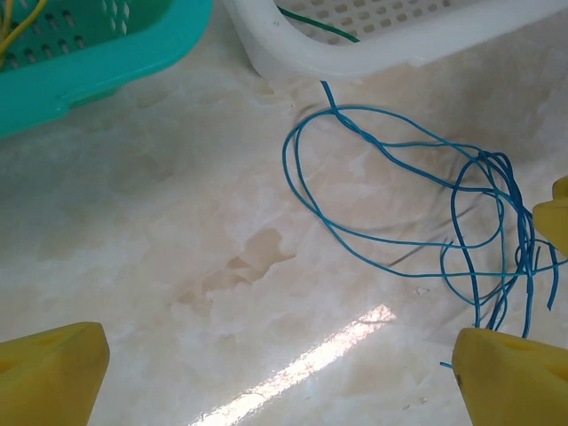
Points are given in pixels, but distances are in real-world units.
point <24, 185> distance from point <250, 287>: 14.2 centimeters.
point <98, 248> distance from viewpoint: 19.9 centimeters.
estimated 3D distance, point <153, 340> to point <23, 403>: 14.7 centimeters.
